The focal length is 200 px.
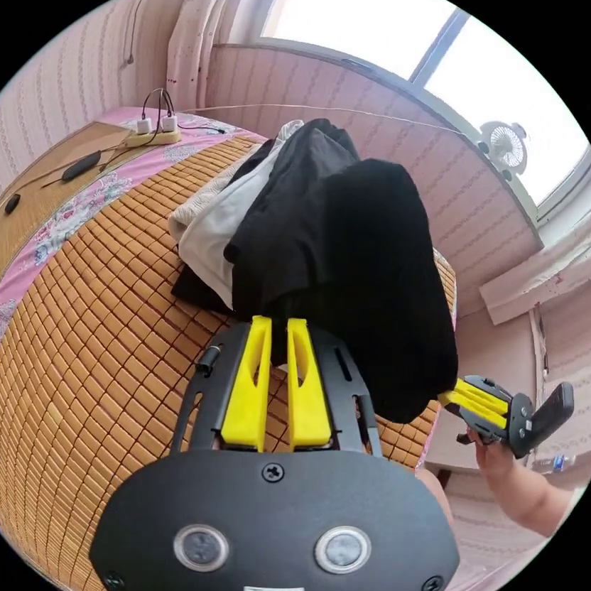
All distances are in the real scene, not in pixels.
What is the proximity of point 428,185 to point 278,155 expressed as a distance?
117.4 centimetres

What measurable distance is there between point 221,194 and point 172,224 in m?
0.09

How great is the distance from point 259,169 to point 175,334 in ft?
0.87

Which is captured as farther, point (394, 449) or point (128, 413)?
point (394, 449)

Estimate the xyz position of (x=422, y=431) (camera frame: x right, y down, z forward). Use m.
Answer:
(0.268, 0.268, 0.302)

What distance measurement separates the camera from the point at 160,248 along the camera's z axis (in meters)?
0.31

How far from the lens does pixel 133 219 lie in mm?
322

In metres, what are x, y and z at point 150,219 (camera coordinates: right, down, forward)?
(-0.295, -0.165, 0.333)

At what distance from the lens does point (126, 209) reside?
0.33 meters

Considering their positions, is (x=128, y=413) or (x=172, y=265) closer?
(x=128, y=413)

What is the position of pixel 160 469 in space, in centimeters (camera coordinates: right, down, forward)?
(-4.0, 5.1, 3.6)

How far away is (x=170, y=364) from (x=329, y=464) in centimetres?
27.8

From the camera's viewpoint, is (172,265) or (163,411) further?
(172,265)

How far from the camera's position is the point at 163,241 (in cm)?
31.9

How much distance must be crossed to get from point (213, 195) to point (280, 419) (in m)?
0.34

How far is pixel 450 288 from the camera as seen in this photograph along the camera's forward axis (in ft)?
1.77

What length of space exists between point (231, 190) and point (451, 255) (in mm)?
1481

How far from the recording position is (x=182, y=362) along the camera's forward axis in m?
0.25

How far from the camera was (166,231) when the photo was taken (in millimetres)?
332

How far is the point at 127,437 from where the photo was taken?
0.555 ft

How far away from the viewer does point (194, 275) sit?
30.2 cm
